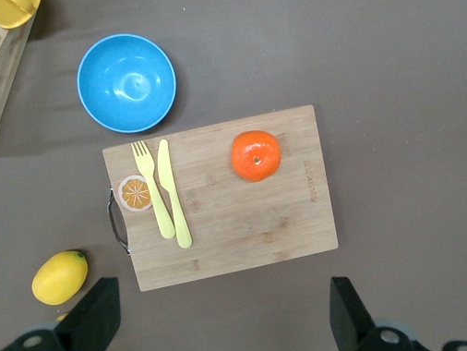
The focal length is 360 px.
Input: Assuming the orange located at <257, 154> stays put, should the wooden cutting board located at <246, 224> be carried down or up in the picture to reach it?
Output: up
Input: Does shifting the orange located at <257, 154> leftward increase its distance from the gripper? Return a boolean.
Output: false
